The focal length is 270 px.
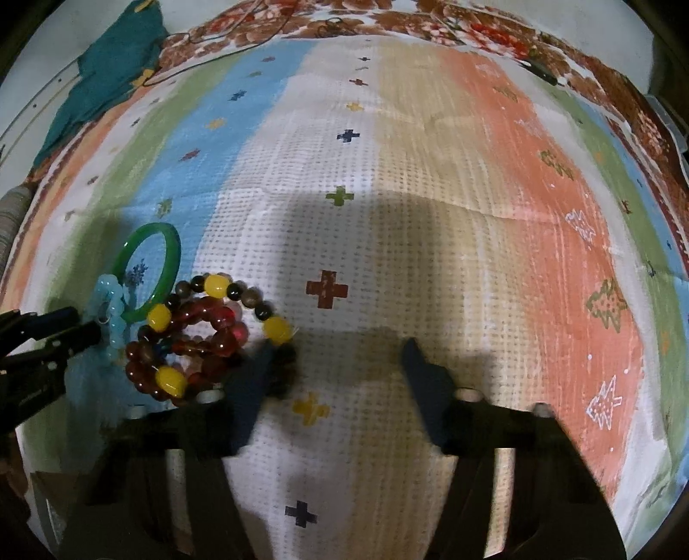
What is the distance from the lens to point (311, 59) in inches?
10.50

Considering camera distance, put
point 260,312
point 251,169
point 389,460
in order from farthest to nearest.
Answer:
point 251,169 > point 260,312 > point 389,460

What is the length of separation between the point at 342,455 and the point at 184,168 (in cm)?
23.8

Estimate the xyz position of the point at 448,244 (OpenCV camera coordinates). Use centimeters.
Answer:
(5.7, -2.0, 13.5)

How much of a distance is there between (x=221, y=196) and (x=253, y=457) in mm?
160

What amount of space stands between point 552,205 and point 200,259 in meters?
0.247

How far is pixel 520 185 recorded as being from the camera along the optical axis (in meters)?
0.154

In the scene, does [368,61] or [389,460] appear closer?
[389,460]

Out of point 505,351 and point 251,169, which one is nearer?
point 505,351

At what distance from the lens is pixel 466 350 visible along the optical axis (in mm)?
114

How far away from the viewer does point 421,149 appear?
17.0 cm

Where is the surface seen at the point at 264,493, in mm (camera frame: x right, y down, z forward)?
(-38, 101, 92)

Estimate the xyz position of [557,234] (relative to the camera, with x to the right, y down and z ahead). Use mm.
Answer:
(147, -32, 137)

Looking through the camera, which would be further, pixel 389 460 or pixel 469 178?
pixel 469 178

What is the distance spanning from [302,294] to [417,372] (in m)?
0.066

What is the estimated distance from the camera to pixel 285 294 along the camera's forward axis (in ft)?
0.427

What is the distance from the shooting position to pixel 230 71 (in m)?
0.276

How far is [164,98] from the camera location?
0.269 m

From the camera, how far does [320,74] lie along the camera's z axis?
0.239 m

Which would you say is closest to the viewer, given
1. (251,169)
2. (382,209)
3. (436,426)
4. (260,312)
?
(436,426)

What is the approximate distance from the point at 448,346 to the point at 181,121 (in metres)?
0.341

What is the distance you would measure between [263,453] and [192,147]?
0.825 feet

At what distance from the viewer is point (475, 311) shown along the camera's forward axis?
0.396ft
